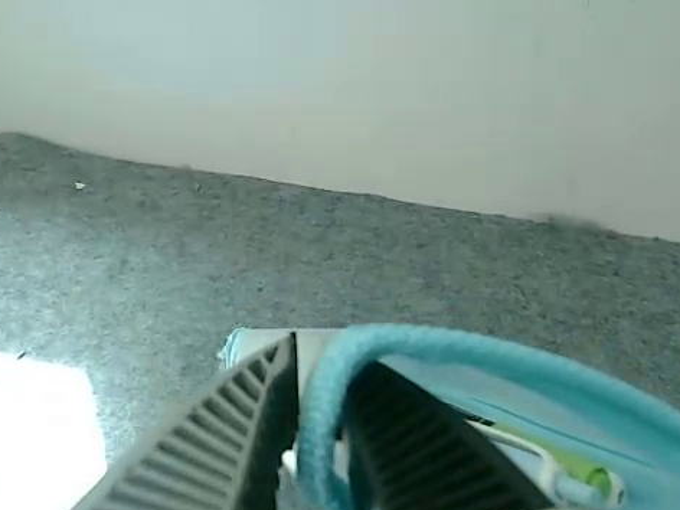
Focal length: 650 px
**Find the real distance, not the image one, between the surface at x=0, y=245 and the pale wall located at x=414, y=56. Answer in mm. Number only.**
340

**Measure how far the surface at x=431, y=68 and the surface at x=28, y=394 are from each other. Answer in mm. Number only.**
355

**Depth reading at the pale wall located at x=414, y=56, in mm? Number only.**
493

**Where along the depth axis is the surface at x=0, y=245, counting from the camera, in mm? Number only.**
496

